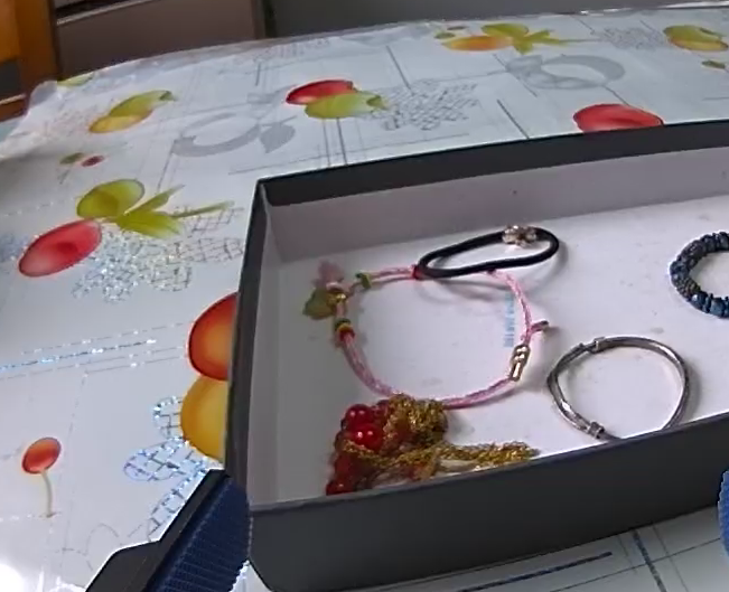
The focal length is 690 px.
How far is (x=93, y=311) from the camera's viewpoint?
29.6 cm

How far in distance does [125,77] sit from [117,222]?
299 mm

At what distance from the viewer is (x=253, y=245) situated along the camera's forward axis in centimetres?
24.6

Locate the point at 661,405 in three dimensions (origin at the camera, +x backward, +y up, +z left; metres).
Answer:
(-0.198, -0.035, -0.091)

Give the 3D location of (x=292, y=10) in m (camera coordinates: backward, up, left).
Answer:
(-1.362, 0.594, 0.167)

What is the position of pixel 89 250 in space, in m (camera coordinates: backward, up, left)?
(-0.343, 0.023, 0.146)

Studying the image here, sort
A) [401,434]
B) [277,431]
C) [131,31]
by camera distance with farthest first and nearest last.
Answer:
[131,31], [277,431], [401,434]

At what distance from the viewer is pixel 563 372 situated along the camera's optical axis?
21.9cm

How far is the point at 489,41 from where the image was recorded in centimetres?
55.0

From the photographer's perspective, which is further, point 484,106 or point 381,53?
point 381,53

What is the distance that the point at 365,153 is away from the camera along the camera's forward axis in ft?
1.271

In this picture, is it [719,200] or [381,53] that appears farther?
[381,53]

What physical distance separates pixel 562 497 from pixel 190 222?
0.841ft

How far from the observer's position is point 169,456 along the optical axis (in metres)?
0.219

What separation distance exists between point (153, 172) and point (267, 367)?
236 millimetres

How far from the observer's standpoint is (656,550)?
0.528 feet

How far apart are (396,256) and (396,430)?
0.354ft

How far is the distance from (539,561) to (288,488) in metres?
0.075

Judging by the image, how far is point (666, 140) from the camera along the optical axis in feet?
0.925

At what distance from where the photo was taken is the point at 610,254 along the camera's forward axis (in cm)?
26.9

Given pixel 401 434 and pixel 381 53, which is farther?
pixel 381 53

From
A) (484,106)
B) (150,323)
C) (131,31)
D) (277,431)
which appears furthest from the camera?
(131,31)

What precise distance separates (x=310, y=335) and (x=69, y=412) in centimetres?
9.8
